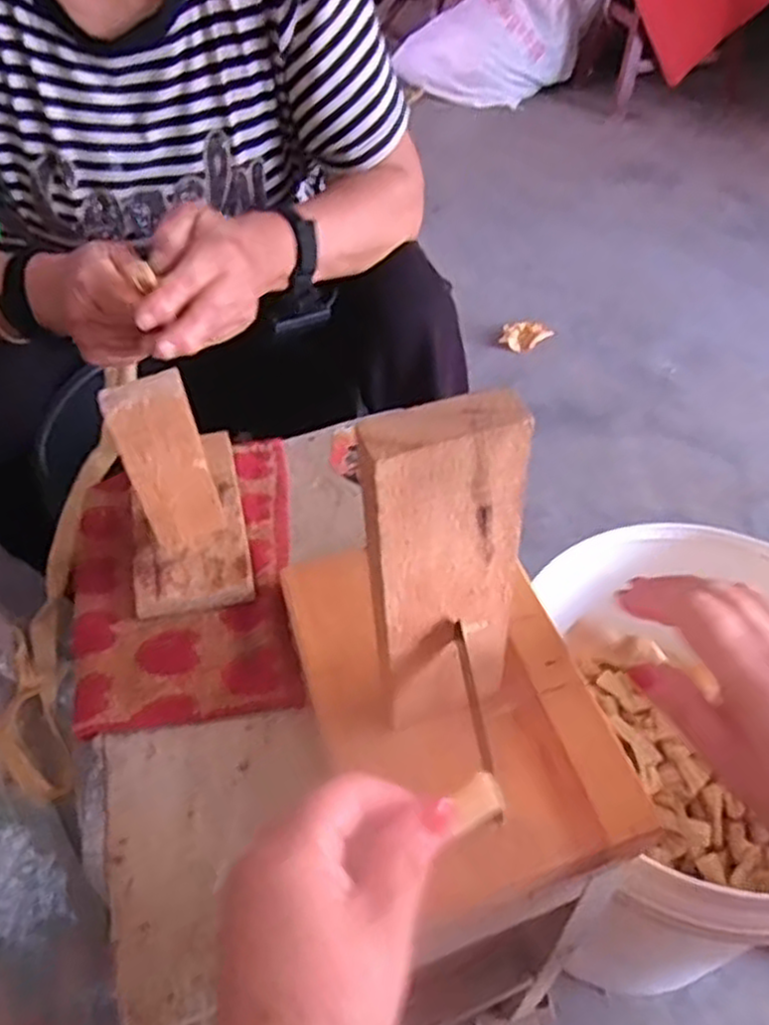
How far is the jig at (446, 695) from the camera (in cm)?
33.1
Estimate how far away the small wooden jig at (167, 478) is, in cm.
46.5
